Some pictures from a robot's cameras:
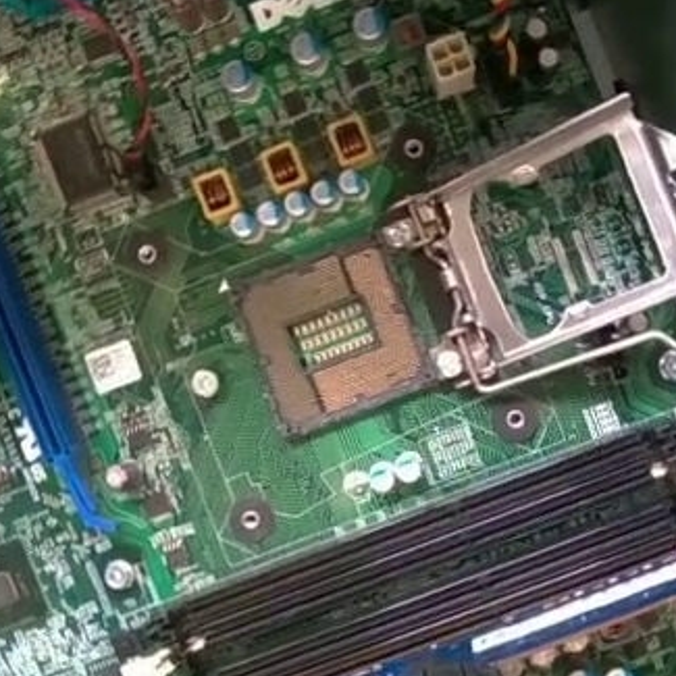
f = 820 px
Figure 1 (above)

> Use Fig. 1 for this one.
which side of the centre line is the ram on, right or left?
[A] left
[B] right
[B]
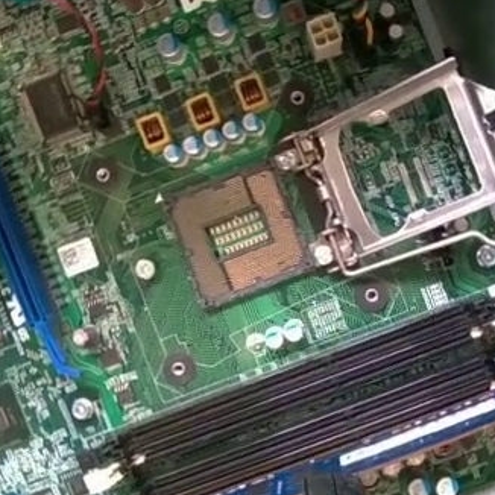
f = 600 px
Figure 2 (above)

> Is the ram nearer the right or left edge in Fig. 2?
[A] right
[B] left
[A]
